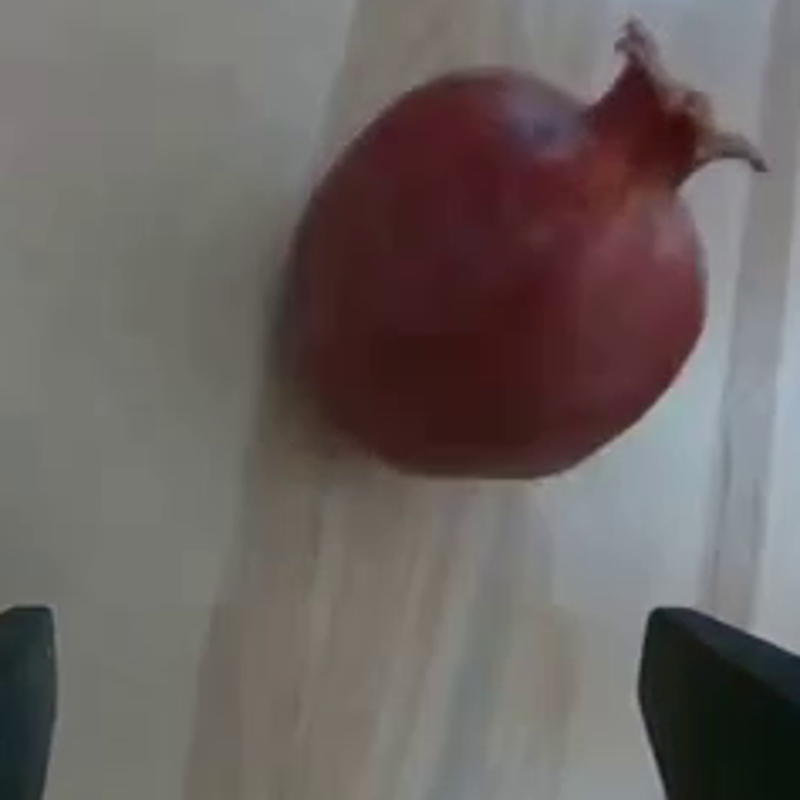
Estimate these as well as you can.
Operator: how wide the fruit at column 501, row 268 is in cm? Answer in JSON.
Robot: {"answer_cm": 4.5}
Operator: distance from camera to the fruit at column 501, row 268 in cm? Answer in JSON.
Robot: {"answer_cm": 11.2}
